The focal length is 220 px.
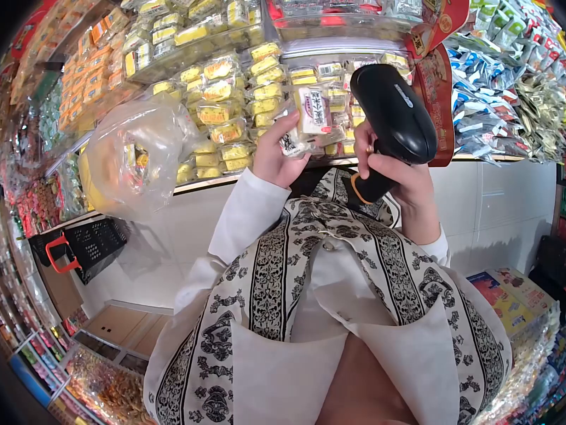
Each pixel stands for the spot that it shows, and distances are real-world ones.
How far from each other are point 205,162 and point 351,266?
0.357 m

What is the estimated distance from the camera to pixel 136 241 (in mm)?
1609

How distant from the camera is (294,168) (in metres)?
0.298

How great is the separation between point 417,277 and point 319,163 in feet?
1.141

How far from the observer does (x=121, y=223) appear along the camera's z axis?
5.396 ft

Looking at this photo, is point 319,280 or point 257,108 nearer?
point 319,280

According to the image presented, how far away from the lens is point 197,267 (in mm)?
325

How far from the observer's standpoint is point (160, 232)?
4.740ft

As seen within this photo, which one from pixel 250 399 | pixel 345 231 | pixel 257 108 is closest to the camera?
pixel 250 399

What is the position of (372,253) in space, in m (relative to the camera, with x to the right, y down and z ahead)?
(0.088, 0.040, 0.200)

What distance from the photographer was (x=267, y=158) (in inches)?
10.62

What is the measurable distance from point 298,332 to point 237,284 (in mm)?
83

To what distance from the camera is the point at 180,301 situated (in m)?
0.306

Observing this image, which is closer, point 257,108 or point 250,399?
point 250,399

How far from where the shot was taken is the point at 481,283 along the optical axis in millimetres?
838

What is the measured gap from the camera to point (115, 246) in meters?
1.490

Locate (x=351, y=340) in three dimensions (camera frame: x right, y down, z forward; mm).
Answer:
(58, 109, 156)

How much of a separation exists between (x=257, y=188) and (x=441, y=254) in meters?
0.291

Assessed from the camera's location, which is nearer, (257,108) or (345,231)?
(345,231)

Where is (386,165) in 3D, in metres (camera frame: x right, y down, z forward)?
(0.092, -0.043, 0.177)

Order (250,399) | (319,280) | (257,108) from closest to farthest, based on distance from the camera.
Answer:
(250,399)
(319,280)
(257,108)

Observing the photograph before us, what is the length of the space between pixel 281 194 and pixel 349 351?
221 mm

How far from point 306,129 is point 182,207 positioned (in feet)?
4.128
